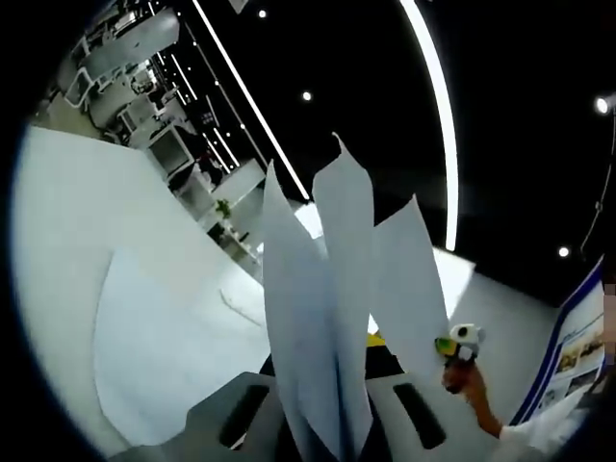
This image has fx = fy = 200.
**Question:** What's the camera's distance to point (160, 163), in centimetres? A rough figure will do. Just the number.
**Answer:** 125

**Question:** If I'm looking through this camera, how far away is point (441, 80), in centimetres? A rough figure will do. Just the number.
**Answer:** 104

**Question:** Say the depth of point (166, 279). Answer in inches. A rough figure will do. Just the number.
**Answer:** 9

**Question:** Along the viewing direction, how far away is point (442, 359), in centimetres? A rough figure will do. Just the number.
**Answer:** 26

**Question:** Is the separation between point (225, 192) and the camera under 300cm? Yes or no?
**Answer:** No

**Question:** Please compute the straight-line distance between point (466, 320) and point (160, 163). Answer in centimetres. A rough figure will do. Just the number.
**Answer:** 373

